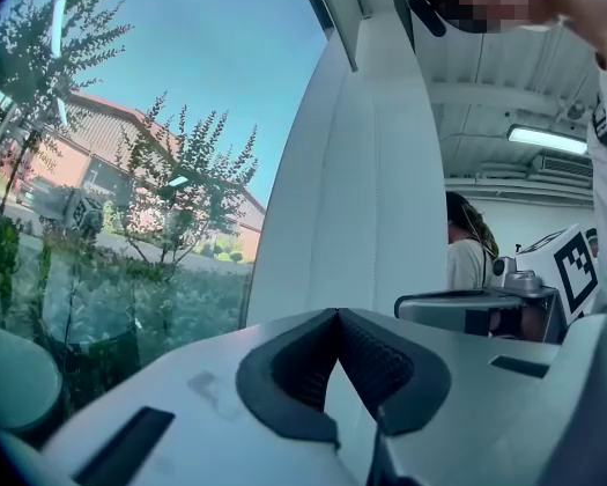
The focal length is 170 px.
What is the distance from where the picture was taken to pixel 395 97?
0.29m

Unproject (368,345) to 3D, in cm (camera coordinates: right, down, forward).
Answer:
(2.9, 4.9, 7.3)

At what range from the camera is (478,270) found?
409 millimetres

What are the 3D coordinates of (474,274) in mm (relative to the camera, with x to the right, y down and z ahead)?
(550, 122, 411)

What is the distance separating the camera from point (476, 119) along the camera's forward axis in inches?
39.83

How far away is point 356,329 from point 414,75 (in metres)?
0.59

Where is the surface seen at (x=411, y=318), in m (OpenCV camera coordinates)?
(0.085, 0.065, 0.122)

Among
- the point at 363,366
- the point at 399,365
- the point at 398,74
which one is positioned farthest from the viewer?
the point at 398,74

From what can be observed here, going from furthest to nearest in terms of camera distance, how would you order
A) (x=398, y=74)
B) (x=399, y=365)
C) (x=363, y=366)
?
(x=398, y=74), (x=363, y=366), (x=399, y=365)

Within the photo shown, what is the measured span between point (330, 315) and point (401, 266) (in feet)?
0.66

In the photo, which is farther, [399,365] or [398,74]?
[398,74]

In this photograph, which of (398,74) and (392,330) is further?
(398,74)

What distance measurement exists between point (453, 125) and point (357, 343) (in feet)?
7.81

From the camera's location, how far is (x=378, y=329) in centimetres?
7.3

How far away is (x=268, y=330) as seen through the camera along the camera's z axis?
0.08 meters

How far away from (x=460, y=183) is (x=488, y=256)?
2.09m

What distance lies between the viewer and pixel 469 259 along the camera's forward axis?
0.43 meters

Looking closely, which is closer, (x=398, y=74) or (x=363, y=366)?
(x=363, y=366)

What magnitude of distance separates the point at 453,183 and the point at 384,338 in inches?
106.85

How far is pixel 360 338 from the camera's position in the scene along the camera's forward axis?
0.08 meters

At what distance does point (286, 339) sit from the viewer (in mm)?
73

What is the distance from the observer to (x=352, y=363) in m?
0.09

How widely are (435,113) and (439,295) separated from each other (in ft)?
7.05
